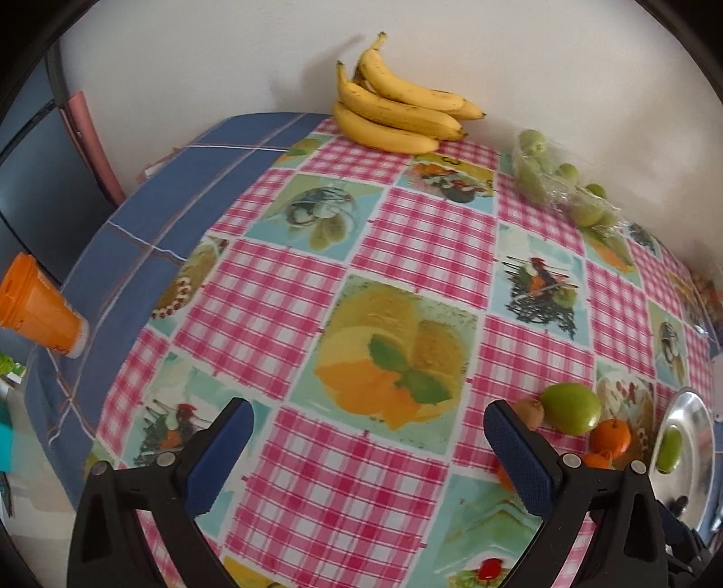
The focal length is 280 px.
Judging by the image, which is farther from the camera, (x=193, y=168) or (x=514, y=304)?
(x=193, y=168)

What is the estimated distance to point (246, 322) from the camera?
21.2 cm

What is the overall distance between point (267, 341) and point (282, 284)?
0.172 feet

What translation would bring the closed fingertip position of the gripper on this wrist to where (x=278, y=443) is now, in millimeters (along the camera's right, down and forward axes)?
(-59, 50, 38)

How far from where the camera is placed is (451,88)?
0.30m

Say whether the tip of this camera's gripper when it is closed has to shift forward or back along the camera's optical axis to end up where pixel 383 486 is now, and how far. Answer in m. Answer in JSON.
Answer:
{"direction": "forward", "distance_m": 0.026}

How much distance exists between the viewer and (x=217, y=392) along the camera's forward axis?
0.18m

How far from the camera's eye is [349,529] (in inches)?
5.59

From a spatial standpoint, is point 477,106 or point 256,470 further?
point 477,106

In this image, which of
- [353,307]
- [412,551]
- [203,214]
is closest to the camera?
[412,551]

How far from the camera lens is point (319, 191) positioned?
0.938 ft

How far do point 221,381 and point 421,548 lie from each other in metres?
0.19

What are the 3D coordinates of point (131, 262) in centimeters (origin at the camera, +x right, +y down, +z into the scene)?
(-29.2, -7.0, 24.8)

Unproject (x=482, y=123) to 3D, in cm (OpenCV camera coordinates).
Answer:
(18.3, -30.7, 32.8)

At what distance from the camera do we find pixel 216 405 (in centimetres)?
17.9

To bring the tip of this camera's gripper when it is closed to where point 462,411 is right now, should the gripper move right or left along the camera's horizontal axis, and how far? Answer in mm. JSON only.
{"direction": "right", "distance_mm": 68}

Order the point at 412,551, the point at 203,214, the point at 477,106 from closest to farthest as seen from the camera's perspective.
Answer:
the point at 412,551 < the point at 203,214 < the point at 477,106

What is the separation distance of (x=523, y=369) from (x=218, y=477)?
213mm

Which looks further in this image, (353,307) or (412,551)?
(353,307)

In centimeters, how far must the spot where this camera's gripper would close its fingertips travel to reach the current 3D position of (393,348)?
7.6

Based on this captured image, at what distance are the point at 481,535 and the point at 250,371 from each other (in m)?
0.21

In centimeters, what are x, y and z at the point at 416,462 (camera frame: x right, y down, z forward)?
(3.3, 9.5, 16.5)

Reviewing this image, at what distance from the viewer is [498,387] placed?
0.19 meters

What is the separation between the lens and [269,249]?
9.69 inches

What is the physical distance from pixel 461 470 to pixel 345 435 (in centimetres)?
8.4

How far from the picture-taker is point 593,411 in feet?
0.47

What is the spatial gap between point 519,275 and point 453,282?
7.3cm
